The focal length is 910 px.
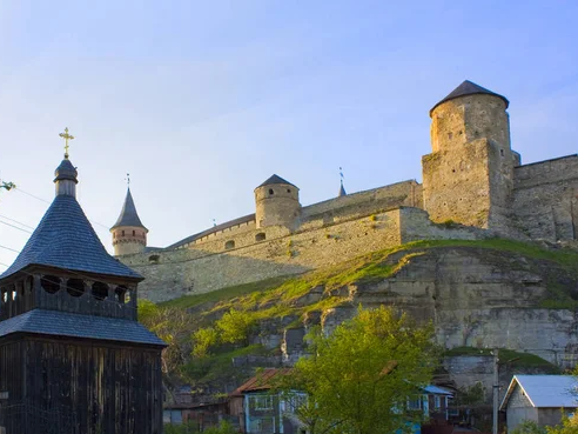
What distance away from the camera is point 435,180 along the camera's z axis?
69.5 m

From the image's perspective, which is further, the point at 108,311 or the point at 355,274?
the point at 355,274

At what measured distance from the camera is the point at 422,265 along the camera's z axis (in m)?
58.8

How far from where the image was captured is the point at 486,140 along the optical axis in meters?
66.9

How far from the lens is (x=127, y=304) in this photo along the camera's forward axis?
3130 cm

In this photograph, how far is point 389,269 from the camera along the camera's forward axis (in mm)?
59478

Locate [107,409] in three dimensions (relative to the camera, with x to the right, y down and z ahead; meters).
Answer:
(-5.77, 6.12, 28.77)

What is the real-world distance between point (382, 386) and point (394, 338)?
9.19 metres

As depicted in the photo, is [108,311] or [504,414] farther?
[504,414]

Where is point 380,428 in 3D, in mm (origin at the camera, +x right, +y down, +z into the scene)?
(3387, 7867, 33787)

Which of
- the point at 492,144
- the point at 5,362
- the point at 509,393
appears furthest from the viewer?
the point at 492,144

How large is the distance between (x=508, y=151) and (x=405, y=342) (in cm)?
3094

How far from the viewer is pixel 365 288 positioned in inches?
2271

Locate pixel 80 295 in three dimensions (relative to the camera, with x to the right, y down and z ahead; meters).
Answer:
(-7.00, 2.64, 30.37)

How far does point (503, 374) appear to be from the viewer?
5147 cm

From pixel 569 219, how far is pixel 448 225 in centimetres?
914

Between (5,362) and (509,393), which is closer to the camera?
(5,362)

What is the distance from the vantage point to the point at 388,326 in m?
50.9

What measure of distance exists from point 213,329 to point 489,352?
61.7 feet

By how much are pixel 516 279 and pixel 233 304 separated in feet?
69.2

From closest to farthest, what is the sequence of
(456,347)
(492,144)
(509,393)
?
(509,393), (456,347), (492,144)

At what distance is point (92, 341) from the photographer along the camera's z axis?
2894 cm

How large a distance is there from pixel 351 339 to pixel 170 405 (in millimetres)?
15260
